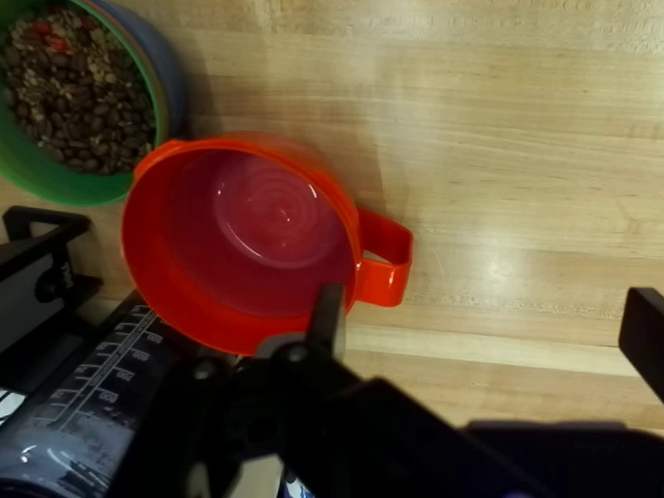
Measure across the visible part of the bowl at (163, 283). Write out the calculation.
Physical size: about 16.6 cm
Edges: (125, 208), (404, 290)
Apparent size = sqrt((404 - 125)^2 + (290 - 208)^2) = 291 px
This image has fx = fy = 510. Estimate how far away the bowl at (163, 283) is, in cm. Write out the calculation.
Distance from the camera = focal length * physical size / apparent size = 510 * 16.6 / 291 = 29.1 cm
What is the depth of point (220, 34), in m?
0.30
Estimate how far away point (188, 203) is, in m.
0.32
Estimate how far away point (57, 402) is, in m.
0.27
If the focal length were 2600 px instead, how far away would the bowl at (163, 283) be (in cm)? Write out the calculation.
Distance from the camera = focal length * physical size / apparent size = 2600 * 16.6 / 291 = 148.3 cm
